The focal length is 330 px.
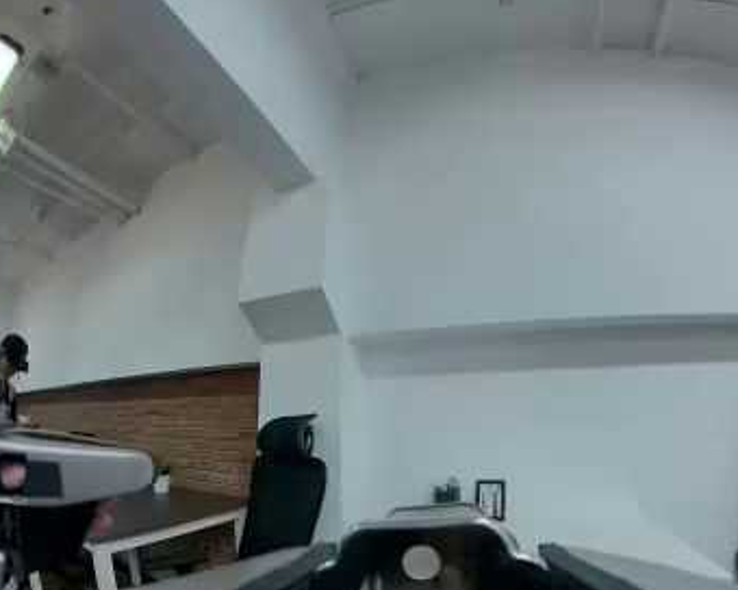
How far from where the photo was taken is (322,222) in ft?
4.51

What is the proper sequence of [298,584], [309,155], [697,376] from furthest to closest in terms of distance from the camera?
[309,155]
[697,376]
[298,584]

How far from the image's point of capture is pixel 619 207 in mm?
1104

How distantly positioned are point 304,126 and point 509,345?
50.26 inches

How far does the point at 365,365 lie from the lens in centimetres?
142.1

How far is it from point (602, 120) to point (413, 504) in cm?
193.1

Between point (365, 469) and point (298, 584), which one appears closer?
point (298, 584)

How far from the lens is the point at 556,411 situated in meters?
1.05

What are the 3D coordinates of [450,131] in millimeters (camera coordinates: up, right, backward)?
(807, 362, -1561)

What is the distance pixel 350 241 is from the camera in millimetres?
1504

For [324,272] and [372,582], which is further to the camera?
[324,272]

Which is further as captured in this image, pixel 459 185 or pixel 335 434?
pixel 459 185

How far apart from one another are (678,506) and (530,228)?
1243 mm

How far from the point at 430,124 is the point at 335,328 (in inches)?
44.02

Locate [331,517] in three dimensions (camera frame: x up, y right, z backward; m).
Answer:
(-0.808, -0.173, -1.041)

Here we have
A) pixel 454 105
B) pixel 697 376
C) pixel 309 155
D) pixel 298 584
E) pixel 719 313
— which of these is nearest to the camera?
pixel 298 584

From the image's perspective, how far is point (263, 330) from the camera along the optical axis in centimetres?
144.0

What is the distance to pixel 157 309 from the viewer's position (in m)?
2.03

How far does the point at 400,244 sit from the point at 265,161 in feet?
2.18

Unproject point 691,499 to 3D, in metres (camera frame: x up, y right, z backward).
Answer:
(-0.695, 1.200, -0.691)

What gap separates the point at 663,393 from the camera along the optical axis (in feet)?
2.97

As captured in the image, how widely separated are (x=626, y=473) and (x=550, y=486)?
0.30m

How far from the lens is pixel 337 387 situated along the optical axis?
1239 mm
